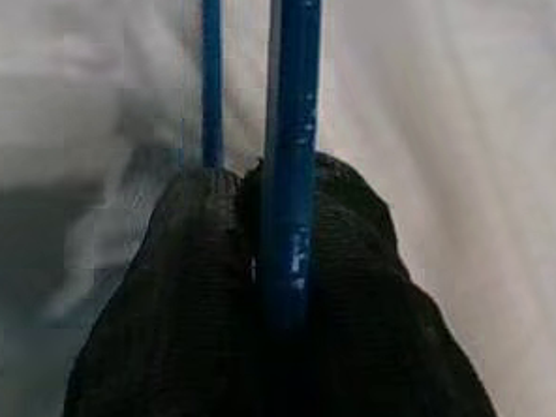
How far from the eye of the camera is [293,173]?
0.065 metres

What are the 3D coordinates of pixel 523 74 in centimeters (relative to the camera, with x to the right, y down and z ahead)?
(6.8, -3.8, 21.5)

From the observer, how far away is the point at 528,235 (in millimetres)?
197

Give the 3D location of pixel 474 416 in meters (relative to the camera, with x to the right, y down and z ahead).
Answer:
(0.016, 0.016, 0.065)

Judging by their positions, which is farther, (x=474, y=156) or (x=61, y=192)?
(x=474, y=156)

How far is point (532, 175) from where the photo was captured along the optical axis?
0.205 metres

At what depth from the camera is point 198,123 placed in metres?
0.142

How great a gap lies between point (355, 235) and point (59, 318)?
0.061m

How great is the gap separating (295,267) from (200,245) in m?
0.010

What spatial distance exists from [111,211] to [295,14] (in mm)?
73

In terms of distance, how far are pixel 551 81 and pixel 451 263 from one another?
0.257ft

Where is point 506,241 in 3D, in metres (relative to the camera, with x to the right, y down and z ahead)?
(0.054, 0.007, 0.190)

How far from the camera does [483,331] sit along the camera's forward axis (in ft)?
0.579

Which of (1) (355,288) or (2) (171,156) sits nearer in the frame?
(1) (355,288)

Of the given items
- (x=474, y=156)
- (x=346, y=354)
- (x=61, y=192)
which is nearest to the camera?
(x=346, y=354)

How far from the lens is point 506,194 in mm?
195

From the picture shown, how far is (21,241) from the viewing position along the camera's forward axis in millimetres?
116

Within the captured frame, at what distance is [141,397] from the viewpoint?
62 millimetres

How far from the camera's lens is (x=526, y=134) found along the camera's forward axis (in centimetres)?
20.9

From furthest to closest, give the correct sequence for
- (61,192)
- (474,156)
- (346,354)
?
(474,156), (61,192), (346,354)
